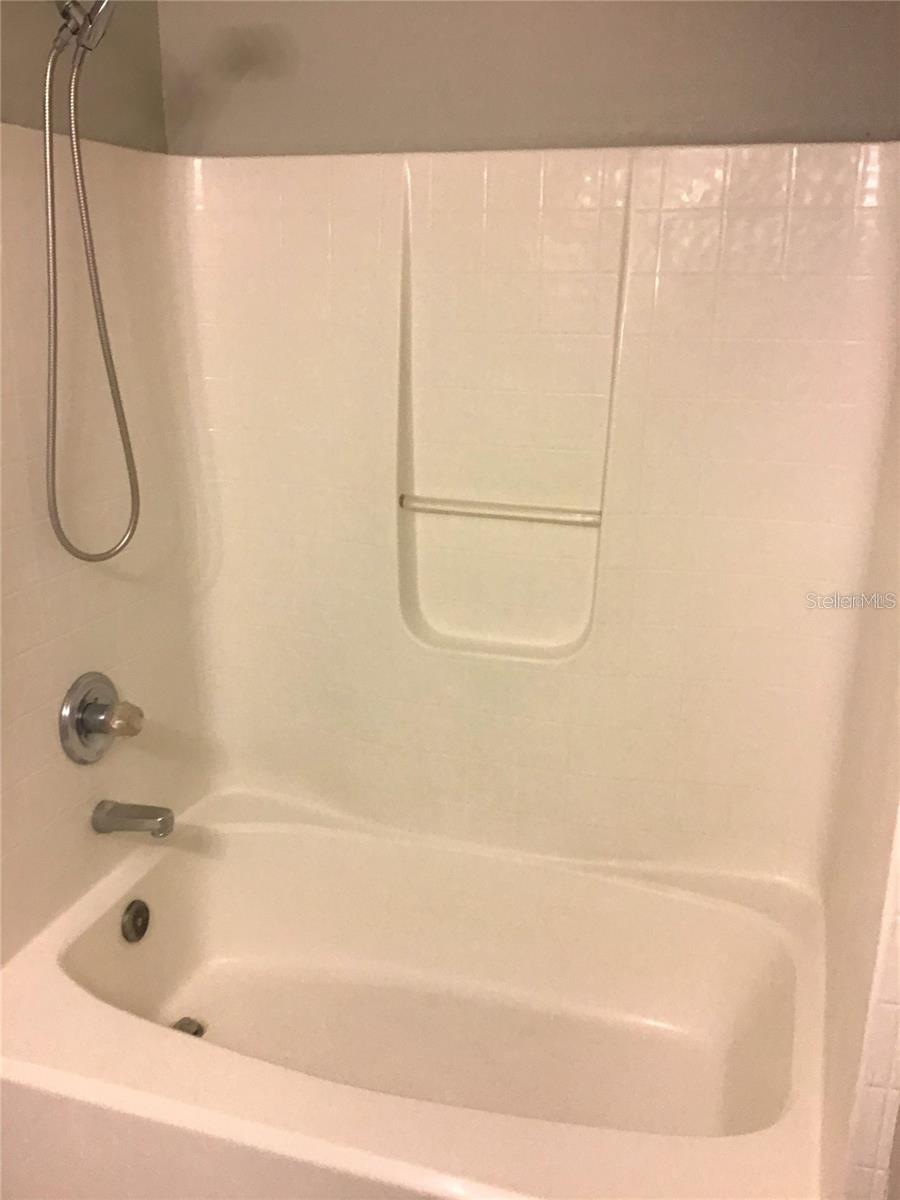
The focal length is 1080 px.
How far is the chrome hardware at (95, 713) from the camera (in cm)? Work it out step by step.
Opposite edges: (120, 694), (63, 752)
True size ≈ 15.2 cm
Size in the image = sqrt((120 - 63)^2 + (752 - 694)^2) = 81 px
Distance from the camera = focal length * true size / size in the image = 1080 * 15.2 / 81 = 202.7 cm
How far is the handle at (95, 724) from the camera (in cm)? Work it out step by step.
Opposite edges: (119, 693), (62, 751)
True size ≈ 15.1 cm
Size in the image = sqrt((119 - 62)^2 + (751 - 693)^2) = 81 px
Distance from the camera = focal length * true size / size in the image = 1080 * 15.1 / 81 = 201.3 cm
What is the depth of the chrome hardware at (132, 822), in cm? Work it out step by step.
Opposite edges: (90, 816), (174, 822)
True size ≈ 16.2 cm
Size in the image = sqrt((174 - 90)^2 + (822 - 816)^2) = 84 px
Distance from the camera = focal length * true size / size in the image = 1080 * 16.2 / 84 = 208.3 cm
